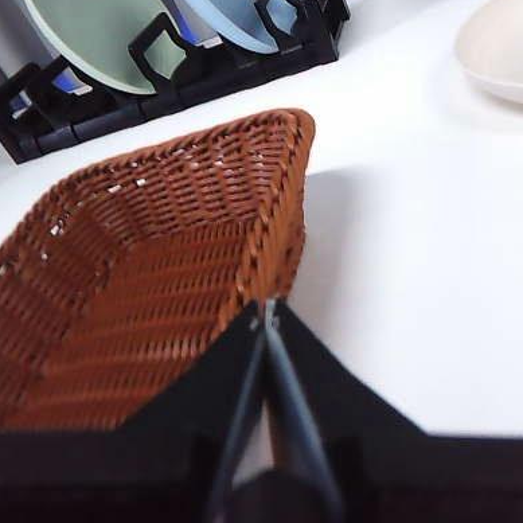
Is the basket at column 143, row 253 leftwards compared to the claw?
Yes.
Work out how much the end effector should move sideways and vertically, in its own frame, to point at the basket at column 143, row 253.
Shift 0.080 metres to the left and 0.106 metres down.
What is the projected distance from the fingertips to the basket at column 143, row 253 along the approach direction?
It's 0.244 metres.
